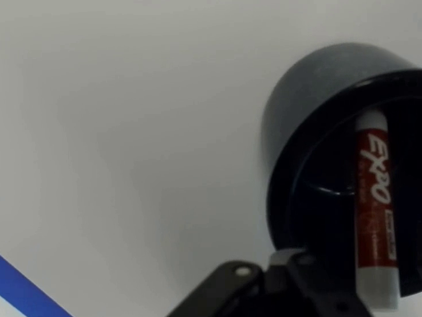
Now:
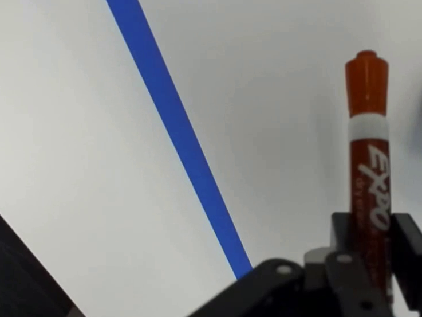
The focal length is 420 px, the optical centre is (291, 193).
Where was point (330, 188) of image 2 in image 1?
hidden
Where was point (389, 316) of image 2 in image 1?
on the gripper
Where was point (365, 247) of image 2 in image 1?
on the gripper
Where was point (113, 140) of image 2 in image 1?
out of view
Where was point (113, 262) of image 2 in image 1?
out of view
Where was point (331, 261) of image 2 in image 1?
on the gripper
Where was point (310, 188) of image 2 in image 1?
hidden
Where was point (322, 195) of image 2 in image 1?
hidden
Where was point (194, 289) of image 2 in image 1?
out of view
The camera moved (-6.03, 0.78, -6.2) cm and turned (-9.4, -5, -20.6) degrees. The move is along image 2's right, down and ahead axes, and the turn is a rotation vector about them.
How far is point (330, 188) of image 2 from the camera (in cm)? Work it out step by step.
Same point in image 1: hidden, so can't triangulate
Depth by eye ≈ 36.0 cm
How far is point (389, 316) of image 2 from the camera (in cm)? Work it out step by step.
Same point in image 1: it moves with the camera, so can't triangulate
Depth by eye ≈ 9.4 cm
